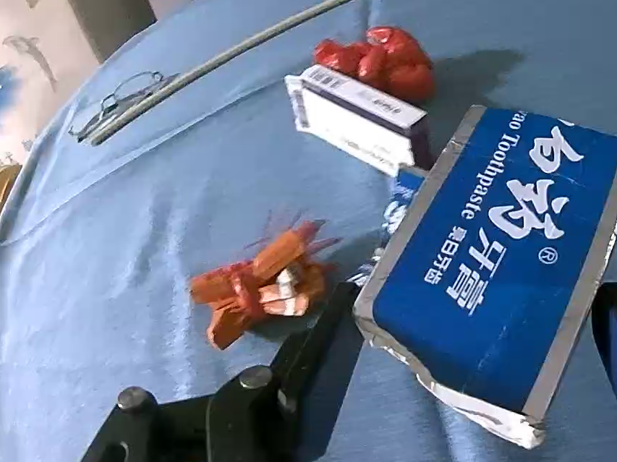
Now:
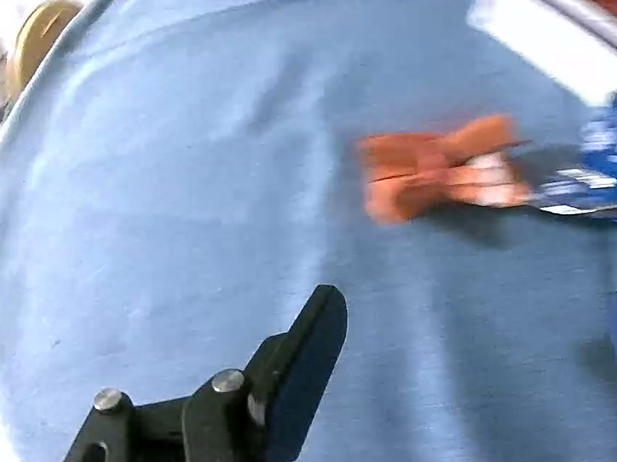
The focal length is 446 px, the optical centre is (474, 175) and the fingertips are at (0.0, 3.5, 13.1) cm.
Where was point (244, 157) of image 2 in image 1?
[135, 308]
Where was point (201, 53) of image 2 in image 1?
[100, 217]
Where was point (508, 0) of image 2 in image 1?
[309, 102]
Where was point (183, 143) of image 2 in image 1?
[96, 303]
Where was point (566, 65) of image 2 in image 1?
[368, 150]
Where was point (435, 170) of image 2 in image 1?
[246, 295]
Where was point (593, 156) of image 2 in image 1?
[390, 238]
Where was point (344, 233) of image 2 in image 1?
[205, 359]
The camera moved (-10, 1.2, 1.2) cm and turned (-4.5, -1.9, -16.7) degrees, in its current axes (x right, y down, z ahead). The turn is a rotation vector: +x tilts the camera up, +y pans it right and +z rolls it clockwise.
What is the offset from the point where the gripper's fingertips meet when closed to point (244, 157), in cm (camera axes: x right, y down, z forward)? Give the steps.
Same point in image 1: (135, 308)
Lens distortion: too large to triangulate
Estimated depth ≈ 20.8 cm
Right of the camera ≈ -11.9 cm
Down from the camera ≈ -0.9 cm
From the fingertips = (right, down, depth) − fingertips = (-11.9, -0.9, 20.8) − (0.0, 3.5, 13.1) = (-11.9, -4.4, 7.7) cm
Is that point where the fingertips would close? no
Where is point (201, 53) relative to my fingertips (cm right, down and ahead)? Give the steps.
Same point in image 1: (100, 217)
Lens distortion: too large to triangulate
Estimated depth ≈ 25.5 cm
Right of the camera ≈ -18.7 cm
Down from the camera ≈ -8.3 cm
From the fingertips = (right, down, depth) − fingertips = (-18.7, -8.3, 25.5) − (0.0, 3.5, 13.1) = (-18.7, -11.8, 12.4) cm
Is that point where the fingertips would close? no
